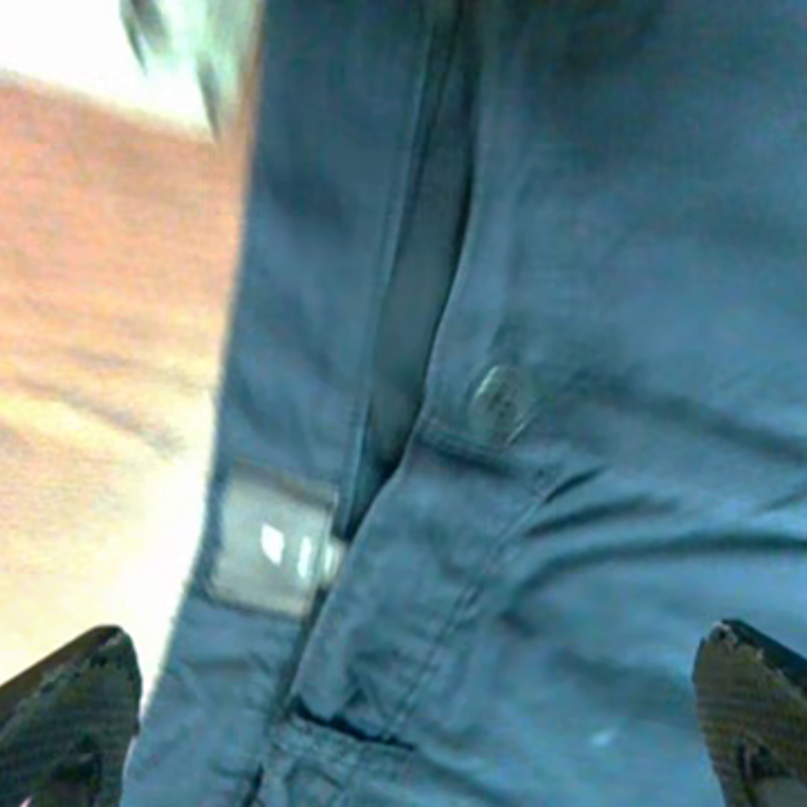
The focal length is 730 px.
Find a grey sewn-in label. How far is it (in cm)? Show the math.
Location: (281, 552)
Endpoints: (219, 529), (339, 559)
Size in pixels = √((339 − 219)² + (559 − 529)²) = 124 px
Physical size ≈ 3.6 cm
Depth = focal length × physical size / size in pixels = 730 × 3.6 / 124 = 21.2 cm
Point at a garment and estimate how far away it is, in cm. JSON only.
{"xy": [678, 368], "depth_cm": 20.1}
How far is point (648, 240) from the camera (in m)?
0.193
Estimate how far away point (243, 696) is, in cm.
22.5
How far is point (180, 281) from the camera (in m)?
0.196
